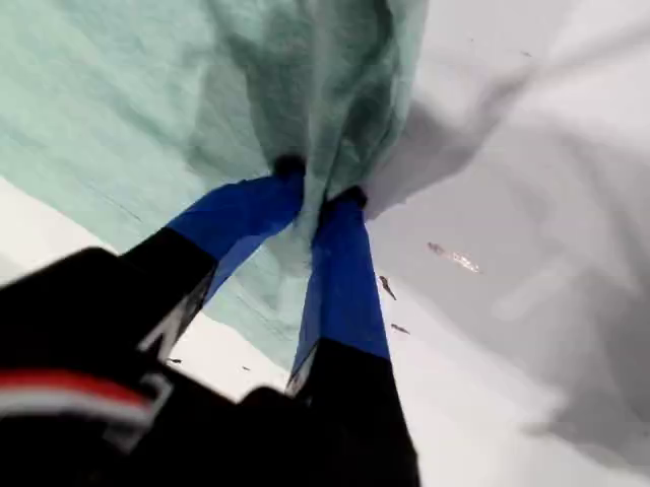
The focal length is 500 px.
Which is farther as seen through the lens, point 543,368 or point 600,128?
point 543,368

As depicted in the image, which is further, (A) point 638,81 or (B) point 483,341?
(B) point 483,341

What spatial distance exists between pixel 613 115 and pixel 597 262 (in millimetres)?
41

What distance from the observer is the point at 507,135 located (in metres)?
0.130

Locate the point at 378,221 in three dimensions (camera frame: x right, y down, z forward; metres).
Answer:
(0.018, -0.007, 0.162)

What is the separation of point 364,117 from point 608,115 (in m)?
0.058

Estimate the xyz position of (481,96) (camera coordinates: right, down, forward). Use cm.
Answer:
(4.1, -3.7, 12.8)

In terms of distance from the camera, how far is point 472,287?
16.0cm

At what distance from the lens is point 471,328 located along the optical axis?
0.554ft

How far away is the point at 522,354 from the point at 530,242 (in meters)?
0.044

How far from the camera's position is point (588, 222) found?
133 mm

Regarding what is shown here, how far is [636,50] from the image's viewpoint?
10.9cm

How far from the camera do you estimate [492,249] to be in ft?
0.490

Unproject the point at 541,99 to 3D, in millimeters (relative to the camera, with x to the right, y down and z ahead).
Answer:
(53, -35, 122)

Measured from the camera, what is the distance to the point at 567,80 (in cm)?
11.8

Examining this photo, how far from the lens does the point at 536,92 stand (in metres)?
0.122

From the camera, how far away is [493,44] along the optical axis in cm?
12.0

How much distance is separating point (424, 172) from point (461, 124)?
0.71 inches

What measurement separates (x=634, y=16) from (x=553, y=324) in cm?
8.8

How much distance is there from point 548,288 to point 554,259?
0.42 inches
